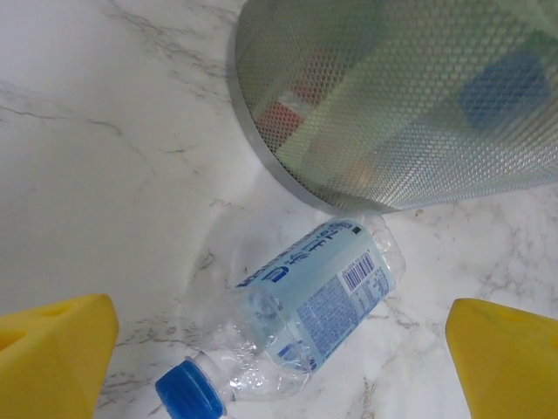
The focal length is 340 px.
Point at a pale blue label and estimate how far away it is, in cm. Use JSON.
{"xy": [330, 278], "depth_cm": 18.7}
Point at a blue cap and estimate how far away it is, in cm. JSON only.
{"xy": [188, 396], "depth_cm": 14.9}
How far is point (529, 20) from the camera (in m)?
0.104
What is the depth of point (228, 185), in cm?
23.0
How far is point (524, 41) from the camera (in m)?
0.111
